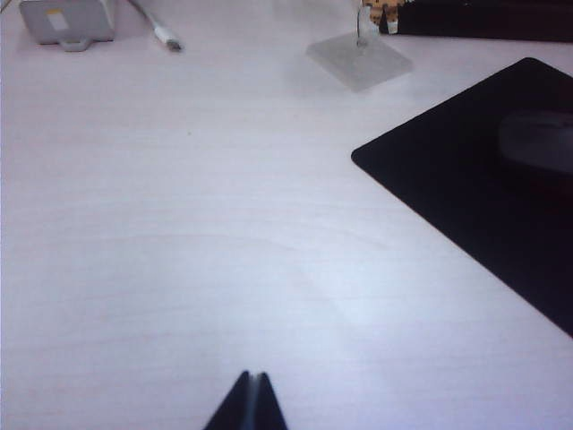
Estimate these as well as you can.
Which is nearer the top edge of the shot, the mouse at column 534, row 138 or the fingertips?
The mouse at column 534, row 138
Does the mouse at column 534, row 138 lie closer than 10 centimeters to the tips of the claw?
No
